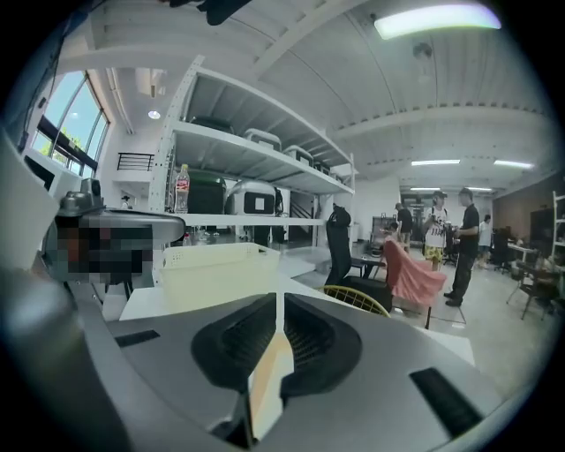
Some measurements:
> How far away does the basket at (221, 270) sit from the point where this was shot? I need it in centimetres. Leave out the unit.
31.2
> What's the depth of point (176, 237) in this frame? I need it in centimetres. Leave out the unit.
12.5
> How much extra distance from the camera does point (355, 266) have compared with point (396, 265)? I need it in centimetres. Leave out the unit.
63.6
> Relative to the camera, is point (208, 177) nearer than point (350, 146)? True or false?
True.
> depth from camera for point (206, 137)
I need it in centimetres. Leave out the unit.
50.8
